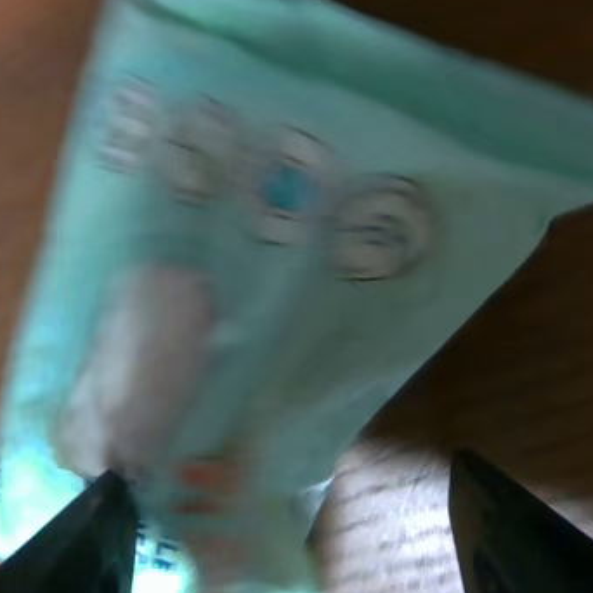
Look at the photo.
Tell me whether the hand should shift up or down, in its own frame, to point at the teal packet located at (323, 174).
up
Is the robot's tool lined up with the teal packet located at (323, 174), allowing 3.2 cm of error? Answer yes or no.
no
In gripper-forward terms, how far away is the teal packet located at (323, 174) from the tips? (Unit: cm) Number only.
1.7
